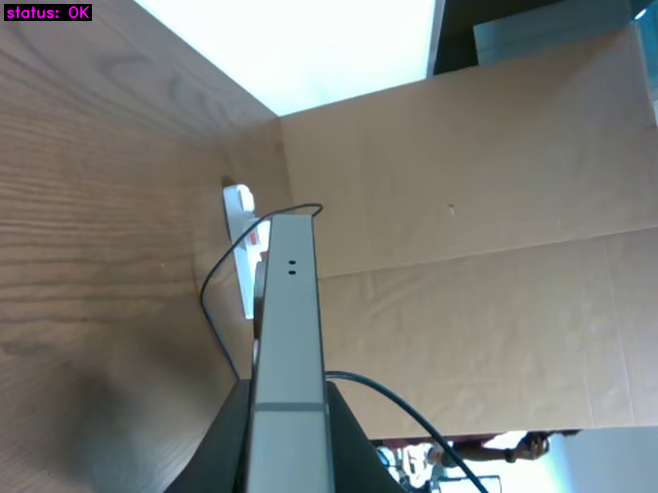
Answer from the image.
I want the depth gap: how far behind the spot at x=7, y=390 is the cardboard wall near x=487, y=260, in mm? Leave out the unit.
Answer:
750
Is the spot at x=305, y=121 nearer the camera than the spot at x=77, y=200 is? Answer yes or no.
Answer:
no
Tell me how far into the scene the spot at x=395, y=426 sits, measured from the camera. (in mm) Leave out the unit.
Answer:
1066
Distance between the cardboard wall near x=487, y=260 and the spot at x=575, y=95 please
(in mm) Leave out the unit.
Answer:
392
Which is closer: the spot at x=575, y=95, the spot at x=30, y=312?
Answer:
spot at x=30, y=312
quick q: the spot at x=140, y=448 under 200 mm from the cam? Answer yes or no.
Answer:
no
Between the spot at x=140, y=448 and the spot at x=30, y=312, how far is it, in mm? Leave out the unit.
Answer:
170
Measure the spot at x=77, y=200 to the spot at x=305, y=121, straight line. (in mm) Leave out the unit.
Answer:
800
